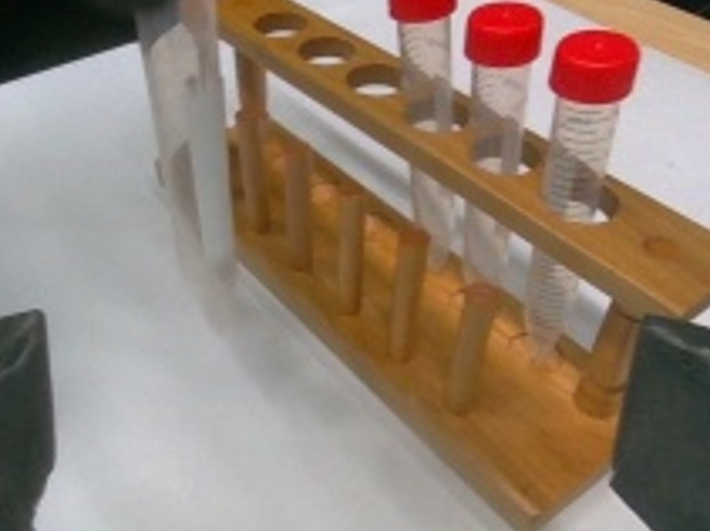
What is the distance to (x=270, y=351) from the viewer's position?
293mm

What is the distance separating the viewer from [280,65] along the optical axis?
0.958ft

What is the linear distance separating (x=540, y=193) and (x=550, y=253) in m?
0.020

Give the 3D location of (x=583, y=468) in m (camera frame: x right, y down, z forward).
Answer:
(0.073, 0.066, 0.242)

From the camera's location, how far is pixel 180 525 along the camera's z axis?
0.234 metres

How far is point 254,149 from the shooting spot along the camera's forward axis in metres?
0.290

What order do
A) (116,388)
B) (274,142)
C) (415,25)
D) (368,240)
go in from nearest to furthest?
(415,25) < (116,388) < (368,240) < (274,142)

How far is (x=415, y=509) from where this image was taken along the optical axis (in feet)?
0.804

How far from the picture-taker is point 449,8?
0.761 feet

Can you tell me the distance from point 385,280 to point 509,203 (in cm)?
8.5

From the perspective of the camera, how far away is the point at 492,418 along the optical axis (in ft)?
0.836

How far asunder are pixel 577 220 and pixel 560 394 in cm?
7.0

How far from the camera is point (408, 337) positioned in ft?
0.856

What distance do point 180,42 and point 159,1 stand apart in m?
0.013

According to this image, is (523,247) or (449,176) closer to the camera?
(449,176)

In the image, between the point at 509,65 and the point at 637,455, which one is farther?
the point at 509,65

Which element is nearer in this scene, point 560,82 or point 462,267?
point 560,82

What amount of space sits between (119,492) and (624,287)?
0.567 ft

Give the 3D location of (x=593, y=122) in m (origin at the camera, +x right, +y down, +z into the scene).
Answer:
(0.062, -0.037, 0.206)

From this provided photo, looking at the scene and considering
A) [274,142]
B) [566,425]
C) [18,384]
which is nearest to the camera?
[18,384]

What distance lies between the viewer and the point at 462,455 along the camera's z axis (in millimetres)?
246

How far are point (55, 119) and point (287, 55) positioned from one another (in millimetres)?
191

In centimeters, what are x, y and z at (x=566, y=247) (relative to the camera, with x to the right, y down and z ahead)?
(5.9, -0.5, 21.7)
